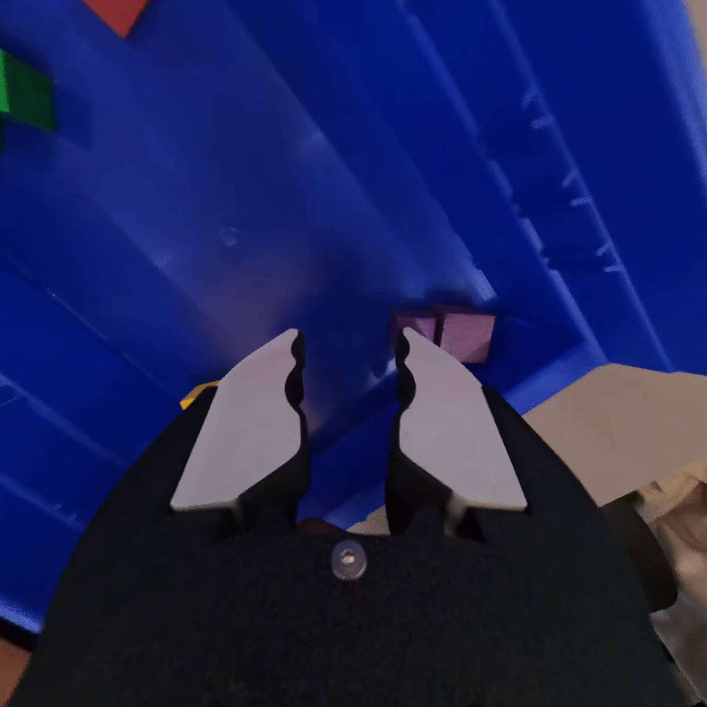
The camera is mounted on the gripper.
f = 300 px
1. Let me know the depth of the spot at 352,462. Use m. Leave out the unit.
0.17
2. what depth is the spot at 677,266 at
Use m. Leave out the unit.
0.07
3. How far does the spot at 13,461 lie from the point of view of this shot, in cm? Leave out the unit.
11
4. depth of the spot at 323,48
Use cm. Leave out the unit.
13
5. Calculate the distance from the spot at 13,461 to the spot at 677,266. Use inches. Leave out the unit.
9
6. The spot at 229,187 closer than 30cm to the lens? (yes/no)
Yes
